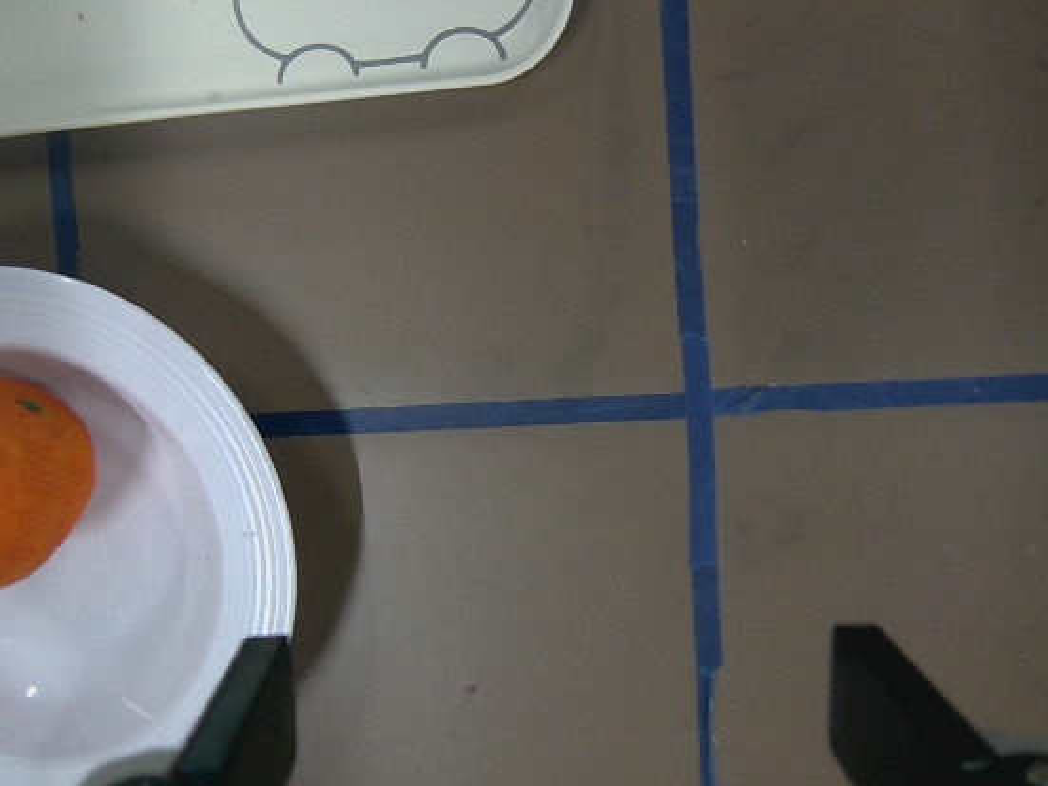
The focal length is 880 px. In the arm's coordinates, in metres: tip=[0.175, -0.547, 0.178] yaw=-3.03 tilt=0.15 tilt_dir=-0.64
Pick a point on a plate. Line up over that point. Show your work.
Plate: pixel (50, 678)
Spot straight below the gripper: (576, 476)
Error right in the image ≈ -0.216 m
Error up in the image ≈ -0.083 m
Image right, in the arm's axes = (cos(yaw), sin(yaw)) = (cos(-3.03), sin(-3.03)) = (-0.994, -0.111)
Image up, in the arm's axes = (-sin(yaw), cos(yaw)) = (0.111, -0.994)
Move = error right × image right + error up × image up = -0.216 × (-0.994, -0.111) + (-0.083) × (0.111, -0.994) = (0.205, 0.106) m
New position = tip + move = (0.175, -0.547) + (0.205, 0.106) = (0.380, -0.441) m
Length of the move = √(0.205² + 0.106²) = 0.231 m
Lined up before the move (within 0.02 m)? 0.231 ≥ 0.02, so no
